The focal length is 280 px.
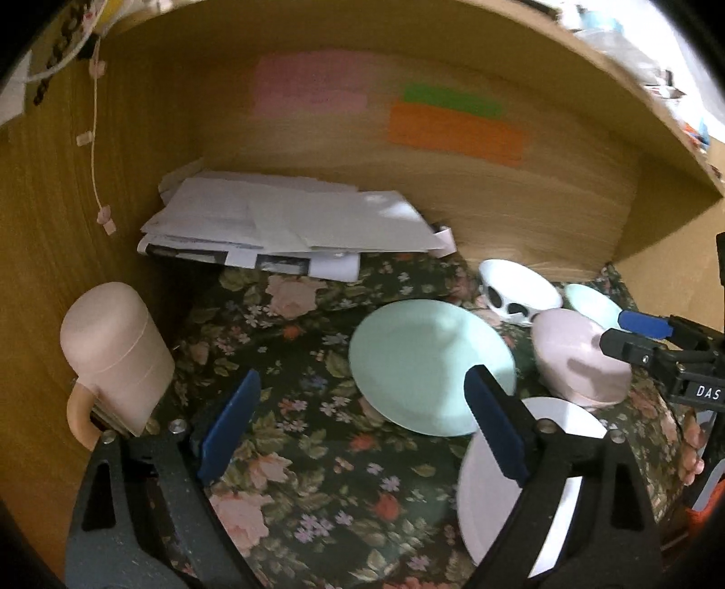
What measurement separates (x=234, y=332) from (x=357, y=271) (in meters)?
0.157

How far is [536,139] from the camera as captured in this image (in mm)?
301

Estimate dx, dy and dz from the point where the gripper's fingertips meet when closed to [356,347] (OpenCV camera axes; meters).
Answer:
(-0.004, 0.022, 0.153)

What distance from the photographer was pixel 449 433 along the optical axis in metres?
0.212

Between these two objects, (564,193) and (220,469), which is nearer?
(220,469)

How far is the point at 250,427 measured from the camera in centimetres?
20.8

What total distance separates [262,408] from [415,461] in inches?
5.59

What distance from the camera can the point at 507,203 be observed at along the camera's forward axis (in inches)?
14.50

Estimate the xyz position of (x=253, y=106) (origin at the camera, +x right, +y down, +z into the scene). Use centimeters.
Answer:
(-14.0, -24.1, 28.1)

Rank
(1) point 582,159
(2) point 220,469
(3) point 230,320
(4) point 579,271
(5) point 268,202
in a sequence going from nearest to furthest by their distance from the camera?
1. (2) point 220,469
2. (5) point 268,202
3. (3) point 230,320
4. (1) point 582,159
5. (4) point 579,271

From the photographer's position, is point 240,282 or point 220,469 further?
point 240,282

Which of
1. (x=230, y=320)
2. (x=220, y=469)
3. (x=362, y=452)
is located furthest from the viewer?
(x=230, y=320)

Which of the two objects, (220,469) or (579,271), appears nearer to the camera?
(220,469)

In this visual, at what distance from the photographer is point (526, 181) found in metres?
0.343

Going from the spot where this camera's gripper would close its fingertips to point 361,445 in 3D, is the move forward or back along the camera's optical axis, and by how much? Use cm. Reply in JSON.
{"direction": "forward", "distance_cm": 7.8}

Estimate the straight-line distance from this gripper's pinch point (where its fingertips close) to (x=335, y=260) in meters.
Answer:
0.110

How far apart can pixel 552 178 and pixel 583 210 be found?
0.338 ft

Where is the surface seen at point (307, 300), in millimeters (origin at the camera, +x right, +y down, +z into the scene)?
(-54, 8, 280)

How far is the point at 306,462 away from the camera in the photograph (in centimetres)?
19.2

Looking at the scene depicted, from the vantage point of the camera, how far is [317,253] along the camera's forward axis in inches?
8.59

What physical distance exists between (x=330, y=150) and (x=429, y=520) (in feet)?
1.338

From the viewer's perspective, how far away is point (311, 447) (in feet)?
0.663

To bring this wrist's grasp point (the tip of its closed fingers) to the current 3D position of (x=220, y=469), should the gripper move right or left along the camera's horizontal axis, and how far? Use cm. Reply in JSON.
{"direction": "left", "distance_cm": 4.2}

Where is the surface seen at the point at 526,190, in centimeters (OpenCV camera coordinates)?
(25.4, -15.6, 35.2)

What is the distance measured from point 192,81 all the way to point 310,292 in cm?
30.8

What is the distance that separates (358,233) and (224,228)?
0.387 ft

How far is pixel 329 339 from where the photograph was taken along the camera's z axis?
302 mm
